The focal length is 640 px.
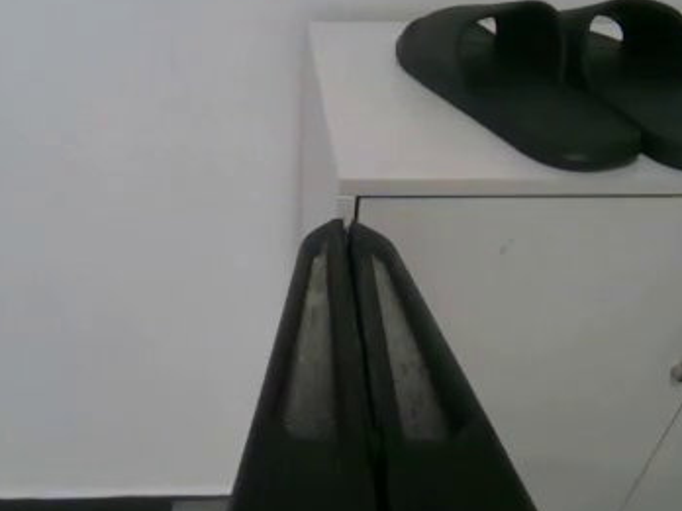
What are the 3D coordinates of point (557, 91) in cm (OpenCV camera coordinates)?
(11.3, -8.7, 34.6)

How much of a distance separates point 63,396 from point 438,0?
0.538 m

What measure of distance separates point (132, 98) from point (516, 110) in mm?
312

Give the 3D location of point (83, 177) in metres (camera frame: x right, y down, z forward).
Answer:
(-0.220, -0.067, 0.528)

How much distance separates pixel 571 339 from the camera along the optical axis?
1.162 feet

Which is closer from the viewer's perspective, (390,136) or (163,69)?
(390,136)

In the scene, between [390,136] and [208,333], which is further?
[208,333]

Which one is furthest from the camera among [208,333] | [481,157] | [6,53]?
[208,333]

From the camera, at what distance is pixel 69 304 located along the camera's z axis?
1.965ft

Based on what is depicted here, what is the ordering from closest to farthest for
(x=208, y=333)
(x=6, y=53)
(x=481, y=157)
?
1. (x=481, y=157)
2. (x=6, y=53)
3. (x=208, y=333)

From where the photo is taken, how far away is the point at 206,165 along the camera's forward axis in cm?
53.6

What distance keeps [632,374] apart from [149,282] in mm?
415

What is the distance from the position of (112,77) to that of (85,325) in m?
0.258

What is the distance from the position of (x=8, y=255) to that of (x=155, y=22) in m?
0.256

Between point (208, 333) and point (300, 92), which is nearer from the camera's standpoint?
point (300, 92)

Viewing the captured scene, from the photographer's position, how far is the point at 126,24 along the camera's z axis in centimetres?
46.7

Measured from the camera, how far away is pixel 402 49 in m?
0.390

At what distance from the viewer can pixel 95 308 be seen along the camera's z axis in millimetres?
606

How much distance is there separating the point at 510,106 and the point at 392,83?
0.075 metres

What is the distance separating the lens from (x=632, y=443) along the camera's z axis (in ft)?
1.387

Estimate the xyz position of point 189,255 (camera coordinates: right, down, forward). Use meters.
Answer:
(-0.142, 0.000, 0.584)

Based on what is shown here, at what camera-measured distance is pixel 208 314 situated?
62.5cm

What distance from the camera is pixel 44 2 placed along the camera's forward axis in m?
0.450
